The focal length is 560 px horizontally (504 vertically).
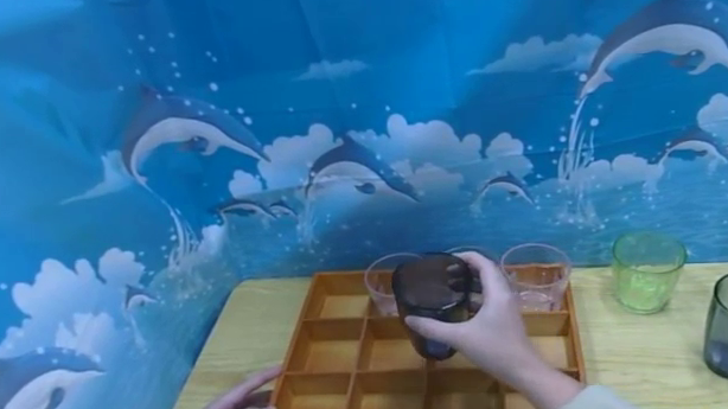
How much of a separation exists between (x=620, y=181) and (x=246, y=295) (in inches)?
21.58

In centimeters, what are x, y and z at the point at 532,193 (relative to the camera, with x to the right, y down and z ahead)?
(21.4, -1.6, 69.5)

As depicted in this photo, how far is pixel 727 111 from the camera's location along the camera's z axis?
605 millimetres

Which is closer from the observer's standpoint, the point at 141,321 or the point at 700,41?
the point at 700,41

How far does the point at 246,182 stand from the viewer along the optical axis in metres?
0.76

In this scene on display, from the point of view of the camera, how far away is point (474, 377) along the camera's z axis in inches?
23.70

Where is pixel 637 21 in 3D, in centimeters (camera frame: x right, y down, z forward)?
(27.7, -20.5, 55.7)

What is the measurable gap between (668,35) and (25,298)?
0.67m

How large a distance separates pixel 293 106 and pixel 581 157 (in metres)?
0.35

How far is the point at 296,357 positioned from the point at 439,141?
0.35 m

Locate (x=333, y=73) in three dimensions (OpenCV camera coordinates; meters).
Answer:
(-0.033, -0.163, 0.656)

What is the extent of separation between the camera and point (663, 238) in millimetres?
679

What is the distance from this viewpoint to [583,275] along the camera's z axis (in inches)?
29.07

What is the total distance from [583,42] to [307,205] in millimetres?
406

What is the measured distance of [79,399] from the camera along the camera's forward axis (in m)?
0.55

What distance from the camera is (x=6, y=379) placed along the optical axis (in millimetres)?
473

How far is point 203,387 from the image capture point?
28.23 inches

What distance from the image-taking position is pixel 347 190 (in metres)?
0.73

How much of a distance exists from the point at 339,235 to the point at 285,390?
0.775 ft

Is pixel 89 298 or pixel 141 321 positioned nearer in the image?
pixel 89 298
